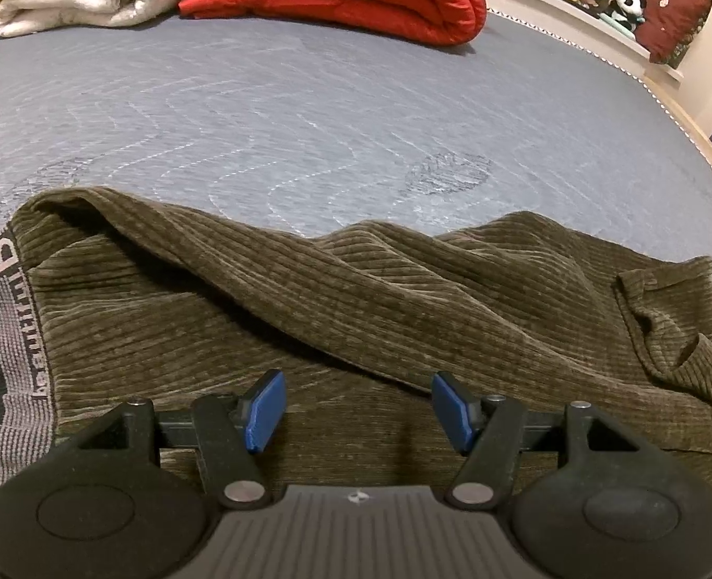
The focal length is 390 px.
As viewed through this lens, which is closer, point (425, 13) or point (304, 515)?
point (304, 515)

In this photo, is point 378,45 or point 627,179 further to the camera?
point 378,45

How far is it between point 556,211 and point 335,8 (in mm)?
516

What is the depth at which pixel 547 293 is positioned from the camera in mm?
218

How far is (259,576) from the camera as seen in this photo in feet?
0.135

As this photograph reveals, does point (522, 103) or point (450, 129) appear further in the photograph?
point (522, 103)

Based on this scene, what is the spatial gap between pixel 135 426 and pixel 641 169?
30.17 inches

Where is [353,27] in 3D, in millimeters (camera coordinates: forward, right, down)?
(612, -6, -489)

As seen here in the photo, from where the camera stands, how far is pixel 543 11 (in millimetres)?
913

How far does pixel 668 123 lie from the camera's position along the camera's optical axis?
0.811 m

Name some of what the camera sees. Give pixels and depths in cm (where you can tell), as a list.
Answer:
- grey mattress [294,108]: 41.0 cm
- dark red cushion [672,20]
- grey lettered waistband [7,312]

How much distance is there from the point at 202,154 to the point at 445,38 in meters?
0.521

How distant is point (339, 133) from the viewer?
1.297 ft

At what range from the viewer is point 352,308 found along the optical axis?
0.590 ft

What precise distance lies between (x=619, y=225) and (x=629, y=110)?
600 millimetres

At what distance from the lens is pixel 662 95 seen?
928 mm

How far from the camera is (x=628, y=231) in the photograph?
409mm

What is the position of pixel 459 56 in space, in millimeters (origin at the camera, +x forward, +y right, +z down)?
(617, 191, -434)
